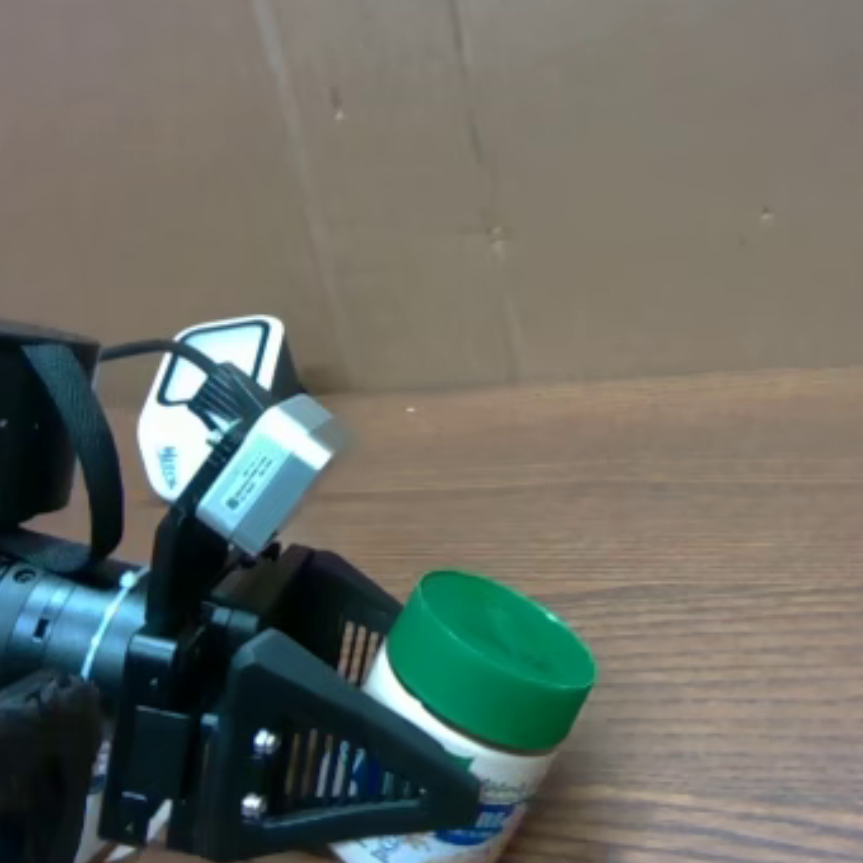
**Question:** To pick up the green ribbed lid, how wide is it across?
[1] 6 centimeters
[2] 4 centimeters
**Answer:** [1] 6 centimeters

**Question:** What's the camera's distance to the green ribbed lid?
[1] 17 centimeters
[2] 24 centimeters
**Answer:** [2] 24 centimeters

